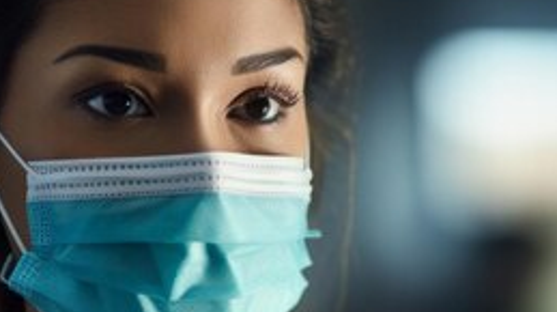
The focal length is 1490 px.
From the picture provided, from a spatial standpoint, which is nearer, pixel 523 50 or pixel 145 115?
pixel 145 115

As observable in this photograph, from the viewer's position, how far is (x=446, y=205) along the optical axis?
3002mm

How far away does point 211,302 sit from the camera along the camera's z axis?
1.24 meters

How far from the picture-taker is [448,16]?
3044mm

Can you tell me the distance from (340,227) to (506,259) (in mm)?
566

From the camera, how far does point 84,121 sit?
4.11 ft

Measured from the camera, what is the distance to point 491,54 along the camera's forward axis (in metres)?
3.02

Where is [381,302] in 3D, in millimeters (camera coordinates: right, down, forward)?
(209, 296, 3013)

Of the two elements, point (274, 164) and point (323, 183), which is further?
point (323, 183)

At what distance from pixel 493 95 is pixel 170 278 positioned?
188cm

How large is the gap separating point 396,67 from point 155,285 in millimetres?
1860

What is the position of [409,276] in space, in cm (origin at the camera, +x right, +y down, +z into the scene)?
(27, 24, 301)

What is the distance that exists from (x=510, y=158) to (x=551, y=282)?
27 centimetres

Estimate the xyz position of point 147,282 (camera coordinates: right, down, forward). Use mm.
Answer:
(-109, 106, 1239)

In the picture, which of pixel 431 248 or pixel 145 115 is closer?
pixel 145 115

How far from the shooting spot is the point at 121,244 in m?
1.25

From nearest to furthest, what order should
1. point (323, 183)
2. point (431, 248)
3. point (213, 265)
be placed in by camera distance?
point (213, 265), point (323, 183), point (431, 248)

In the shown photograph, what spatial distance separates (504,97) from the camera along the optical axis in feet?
9.88

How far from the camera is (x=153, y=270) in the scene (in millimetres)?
1238

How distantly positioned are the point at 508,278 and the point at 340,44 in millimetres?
1591

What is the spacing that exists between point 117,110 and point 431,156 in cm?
182

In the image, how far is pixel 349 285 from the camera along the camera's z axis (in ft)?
9.89

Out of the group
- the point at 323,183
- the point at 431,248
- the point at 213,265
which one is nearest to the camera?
the point at 213,265
